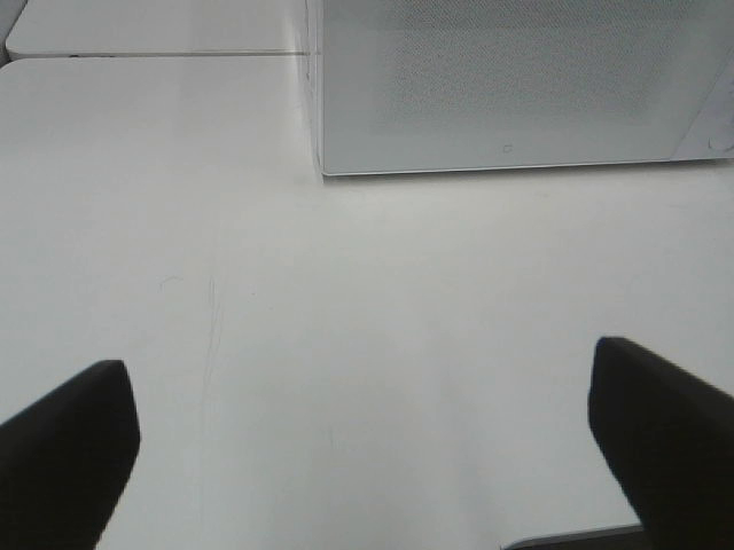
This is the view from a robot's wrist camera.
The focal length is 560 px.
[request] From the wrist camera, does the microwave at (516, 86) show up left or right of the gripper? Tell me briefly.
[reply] Right, that's it.
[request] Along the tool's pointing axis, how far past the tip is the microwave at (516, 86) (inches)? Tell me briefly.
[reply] Roughly 15.4 inches.
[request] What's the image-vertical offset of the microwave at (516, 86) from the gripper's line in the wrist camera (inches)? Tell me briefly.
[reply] The microwave at (516, 86) is 1.2 inches up.
